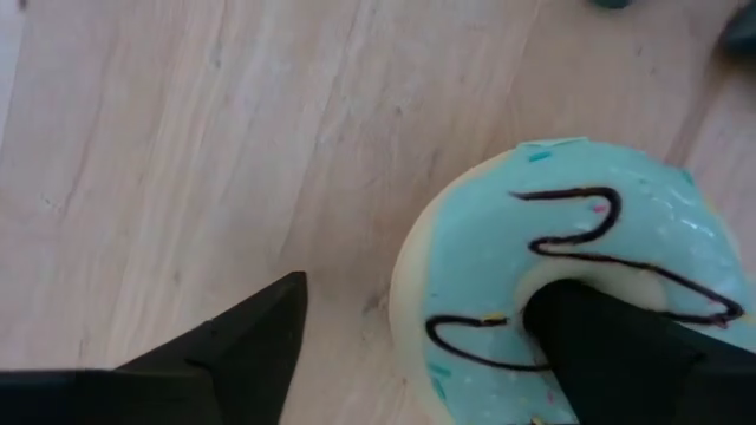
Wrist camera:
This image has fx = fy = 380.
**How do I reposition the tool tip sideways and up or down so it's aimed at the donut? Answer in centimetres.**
2.9 cm to the right, then 3.0 cm up

